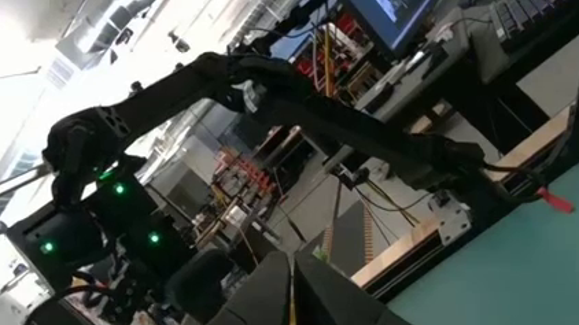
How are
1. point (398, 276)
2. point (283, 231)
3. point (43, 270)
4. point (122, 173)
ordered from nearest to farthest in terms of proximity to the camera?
1. point (43, 270)
2. point (122, 173)
3. point (398, 276)
4. point (283, 231)

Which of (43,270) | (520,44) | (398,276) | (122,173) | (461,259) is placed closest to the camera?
(43,270)

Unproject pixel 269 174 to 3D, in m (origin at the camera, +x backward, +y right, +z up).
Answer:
(-4.202, -0.196, -0.121)

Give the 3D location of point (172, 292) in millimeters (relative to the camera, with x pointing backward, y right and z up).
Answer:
(-368, -101, -112)

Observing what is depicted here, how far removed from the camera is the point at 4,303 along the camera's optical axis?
424.6 cm

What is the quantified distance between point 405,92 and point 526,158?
403 millimetres

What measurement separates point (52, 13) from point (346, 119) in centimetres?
349.3

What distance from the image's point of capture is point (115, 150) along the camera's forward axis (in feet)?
1.443

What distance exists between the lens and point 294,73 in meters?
0.567

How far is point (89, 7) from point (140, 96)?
368.6cm

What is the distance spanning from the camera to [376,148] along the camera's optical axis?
0.621 meters

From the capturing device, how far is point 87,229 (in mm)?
402

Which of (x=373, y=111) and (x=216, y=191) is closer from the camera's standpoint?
(x=373, y=111)

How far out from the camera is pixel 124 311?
395mm

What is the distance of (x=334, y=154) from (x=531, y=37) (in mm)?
523

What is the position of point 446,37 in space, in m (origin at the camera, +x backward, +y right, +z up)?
(-1.141, 0.380, 0.303)

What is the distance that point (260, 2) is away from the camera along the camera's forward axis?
4.571 meters

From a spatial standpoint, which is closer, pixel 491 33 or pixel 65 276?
pixel 65 276

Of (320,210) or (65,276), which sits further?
(320,210)

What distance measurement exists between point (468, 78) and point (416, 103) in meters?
0.123

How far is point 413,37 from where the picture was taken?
3.554 feet

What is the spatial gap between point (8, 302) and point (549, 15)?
5.086m

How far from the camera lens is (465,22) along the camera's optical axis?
1.207 meters
